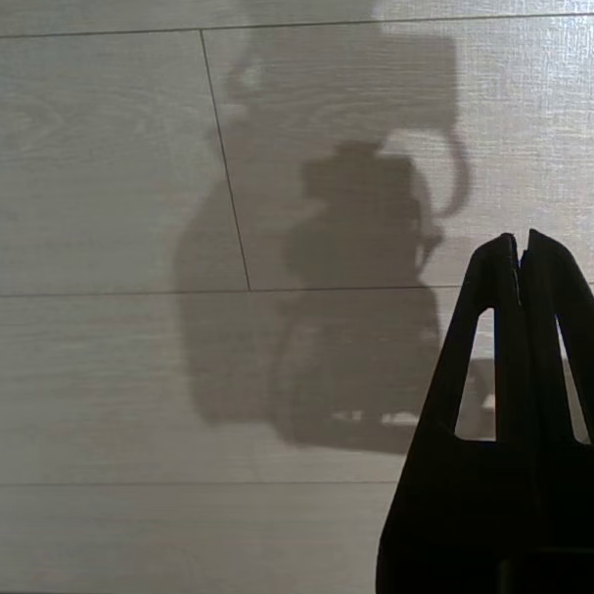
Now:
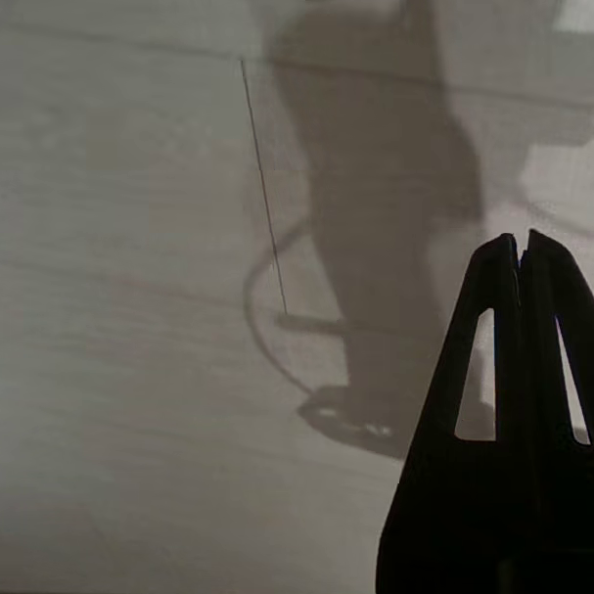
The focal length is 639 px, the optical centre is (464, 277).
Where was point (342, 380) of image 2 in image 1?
[309, 359]
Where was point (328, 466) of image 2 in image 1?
[305, 482]
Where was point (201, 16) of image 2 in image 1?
out of view
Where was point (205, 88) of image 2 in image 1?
[169, 63]
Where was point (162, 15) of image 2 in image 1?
[133, 3]
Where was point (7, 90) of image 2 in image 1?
out of view
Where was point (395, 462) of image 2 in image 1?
[372, 454]
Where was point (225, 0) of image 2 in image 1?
out of view
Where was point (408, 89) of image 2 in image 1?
[336, 31]
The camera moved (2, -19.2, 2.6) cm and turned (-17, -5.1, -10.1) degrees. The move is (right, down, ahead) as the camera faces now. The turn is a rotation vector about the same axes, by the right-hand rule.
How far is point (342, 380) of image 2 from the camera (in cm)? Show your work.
Same point in image 1: (309, 359)
Lens distortion: small
Corrected for the turn = (309, 359) rotated by (17, 5.1, 10.1) degrees = (372, 145)
Parallax in y = 145 - 380 = -235 px
Pixels from centre = 145 - 277 = -132 px
Depth = (focal length * move down - pixels from centre * move ahead) / parallax = (639 * (-19.2) - (-132) * 2.6) / (-235) = (-12268.8 - (-343.2)) / (-235) = -11925.6 / (-235) = 50.7 cm
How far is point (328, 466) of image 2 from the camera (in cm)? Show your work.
Same point in image 1: (305, 482)
Lens distortion: small
Corrected for the turn = (305, 482) rotated by (17, 5.1, 10.1) degrees = (355, 261)
Parallax in y = 261 - 466 = -205 px
Pixels from centre = 261 - 277 = -16 px
Depth = (focal length * move down - pixels from centre * move ahead) / parallax = (639 * (-19.2) - (-16) * 2.6) / (-205) = (-12268.8 - (-41.6)) / (-205) = -12227.2 / (-205) = 59.6 cm
